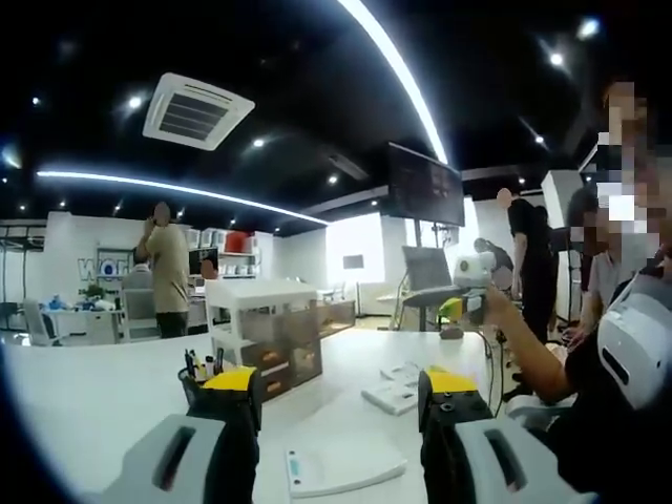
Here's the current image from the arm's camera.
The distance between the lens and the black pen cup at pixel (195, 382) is 27.2 cm.
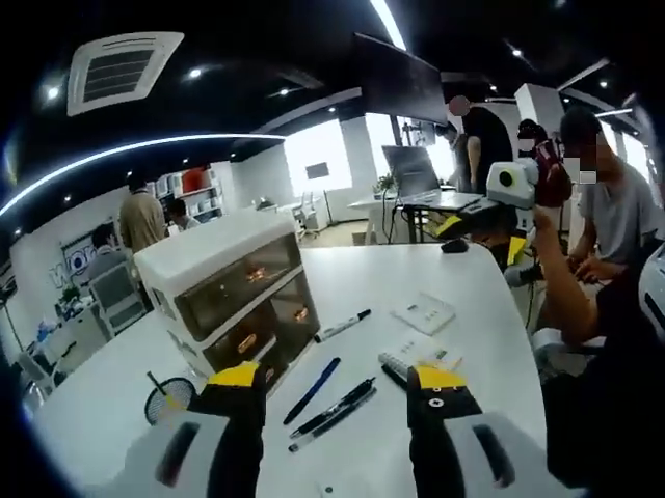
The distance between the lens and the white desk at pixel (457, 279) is 47.7 cm.
